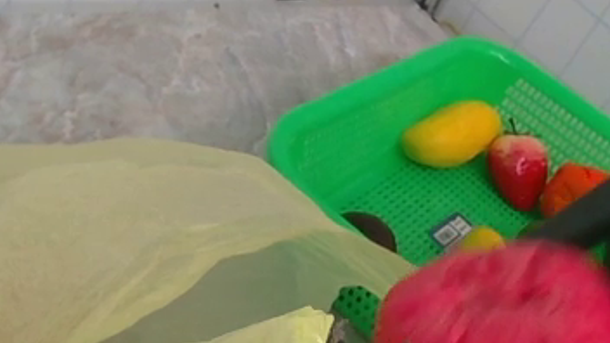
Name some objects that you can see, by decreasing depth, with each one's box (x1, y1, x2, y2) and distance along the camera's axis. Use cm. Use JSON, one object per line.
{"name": "red apple", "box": [487, 132, 549, 211], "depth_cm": 64.4}
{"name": "yellow fruit", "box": [402, 100, 503, 168], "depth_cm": 63.0}

